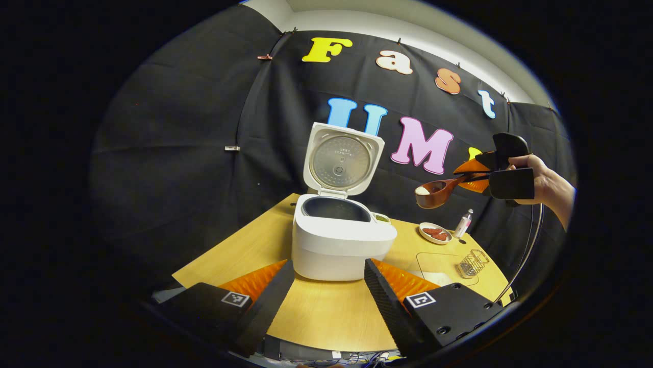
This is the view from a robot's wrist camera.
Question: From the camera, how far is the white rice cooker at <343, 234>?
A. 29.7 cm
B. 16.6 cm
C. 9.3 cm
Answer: A

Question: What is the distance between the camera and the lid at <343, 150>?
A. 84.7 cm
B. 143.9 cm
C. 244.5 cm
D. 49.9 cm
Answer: D

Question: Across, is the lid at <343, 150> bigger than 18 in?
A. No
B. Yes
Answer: A

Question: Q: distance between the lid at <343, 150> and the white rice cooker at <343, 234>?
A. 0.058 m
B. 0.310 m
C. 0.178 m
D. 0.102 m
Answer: B

